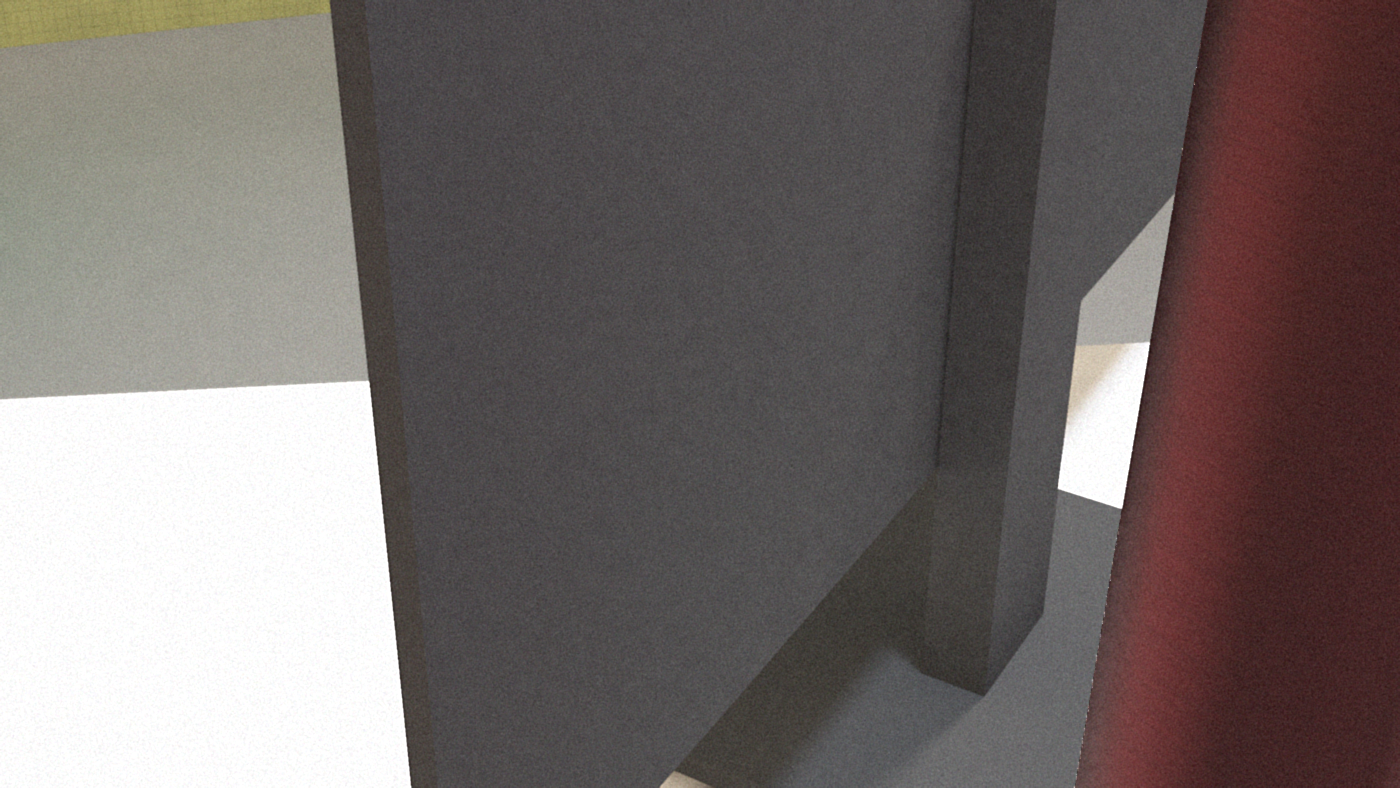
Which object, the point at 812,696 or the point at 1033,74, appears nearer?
the point at 1033,74

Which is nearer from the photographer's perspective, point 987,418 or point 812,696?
point 987,418

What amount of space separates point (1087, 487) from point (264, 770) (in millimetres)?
361

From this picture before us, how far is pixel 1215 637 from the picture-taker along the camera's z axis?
219 mm

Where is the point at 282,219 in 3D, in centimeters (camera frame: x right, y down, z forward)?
(-55.8, -23.3, 266.7)

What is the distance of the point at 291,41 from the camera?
10.437 feet

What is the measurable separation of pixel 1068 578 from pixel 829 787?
0.152 m

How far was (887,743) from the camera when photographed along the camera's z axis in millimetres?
697

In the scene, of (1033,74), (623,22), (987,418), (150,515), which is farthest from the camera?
(150,515)

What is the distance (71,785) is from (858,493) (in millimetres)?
296

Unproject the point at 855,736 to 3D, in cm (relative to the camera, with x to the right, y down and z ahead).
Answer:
(5.5, 12.0, 70.0)

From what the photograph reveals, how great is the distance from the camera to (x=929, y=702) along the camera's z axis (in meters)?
0.715

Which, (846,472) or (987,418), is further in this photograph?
(987,418)

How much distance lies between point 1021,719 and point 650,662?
228 mm

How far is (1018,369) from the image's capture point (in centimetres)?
64.3

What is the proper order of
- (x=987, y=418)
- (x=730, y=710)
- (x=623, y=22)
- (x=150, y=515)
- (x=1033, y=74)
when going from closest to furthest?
1. (x=623, y=22)
2. (x=1033, y=74)
3. (x=987, y=418)
4. (x=730, y=710)
5. (x=150, y=515)

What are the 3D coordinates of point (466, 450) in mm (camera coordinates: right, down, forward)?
(-48, 12, 414)

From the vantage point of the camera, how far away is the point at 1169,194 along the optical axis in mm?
851

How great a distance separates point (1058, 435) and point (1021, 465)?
3.6 cm

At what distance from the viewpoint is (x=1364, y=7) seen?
178 millimetres

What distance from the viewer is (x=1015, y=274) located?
62.6 centimetres

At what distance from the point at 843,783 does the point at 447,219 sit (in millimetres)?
353

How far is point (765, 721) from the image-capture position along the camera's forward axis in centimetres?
70.6
